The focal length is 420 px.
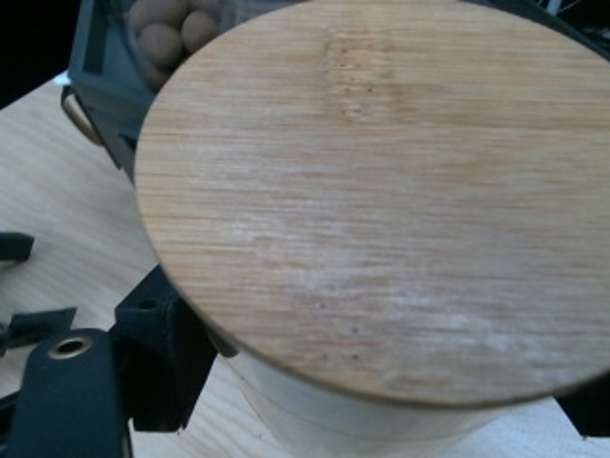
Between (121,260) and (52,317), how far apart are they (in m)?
0.072

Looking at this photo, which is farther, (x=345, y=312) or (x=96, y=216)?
(x=96, y=216)

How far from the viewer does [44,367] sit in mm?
69

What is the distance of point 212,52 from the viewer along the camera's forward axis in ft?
0.284

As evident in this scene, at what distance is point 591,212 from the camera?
0.208ft

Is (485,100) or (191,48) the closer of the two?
(485,100)

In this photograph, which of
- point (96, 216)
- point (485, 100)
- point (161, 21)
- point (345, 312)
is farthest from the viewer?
point (96, 216)

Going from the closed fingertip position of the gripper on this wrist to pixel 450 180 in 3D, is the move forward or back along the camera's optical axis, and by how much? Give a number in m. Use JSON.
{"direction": "back", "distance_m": 0.045}

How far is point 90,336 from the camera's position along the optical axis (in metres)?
0.076

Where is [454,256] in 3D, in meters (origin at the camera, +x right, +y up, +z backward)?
(0.022, -0.004, -0.060)

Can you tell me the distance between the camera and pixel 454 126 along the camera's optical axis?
73 millimetres

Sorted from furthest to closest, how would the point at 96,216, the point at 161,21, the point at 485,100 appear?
the point at 96,216
the point at 161,21
the point at 485,100

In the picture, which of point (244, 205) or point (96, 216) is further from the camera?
point (96, 216)

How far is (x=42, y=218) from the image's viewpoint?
0.381 metres

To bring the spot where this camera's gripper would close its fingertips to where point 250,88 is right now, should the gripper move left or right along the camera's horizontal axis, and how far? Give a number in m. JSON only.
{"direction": "left", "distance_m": 0.026}

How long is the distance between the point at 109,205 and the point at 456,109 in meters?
0.370

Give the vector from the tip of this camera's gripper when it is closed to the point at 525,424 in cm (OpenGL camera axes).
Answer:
(11.5, -11.0, -12.6)

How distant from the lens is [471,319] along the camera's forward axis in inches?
2.16

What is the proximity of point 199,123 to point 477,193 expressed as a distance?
0.050 m

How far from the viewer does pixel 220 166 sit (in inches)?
2.74

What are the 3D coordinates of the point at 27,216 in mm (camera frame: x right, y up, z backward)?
(-248, 11, -384)

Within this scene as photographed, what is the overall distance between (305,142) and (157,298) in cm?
4.3

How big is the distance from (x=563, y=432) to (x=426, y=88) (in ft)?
0.814

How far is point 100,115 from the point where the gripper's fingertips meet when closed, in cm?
22.5

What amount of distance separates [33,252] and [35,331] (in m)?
0.108

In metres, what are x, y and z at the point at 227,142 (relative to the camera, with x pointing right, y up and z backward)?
(-0.013, 0.015, -0.073)

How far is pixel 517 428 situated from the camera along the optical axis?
0.777 ft
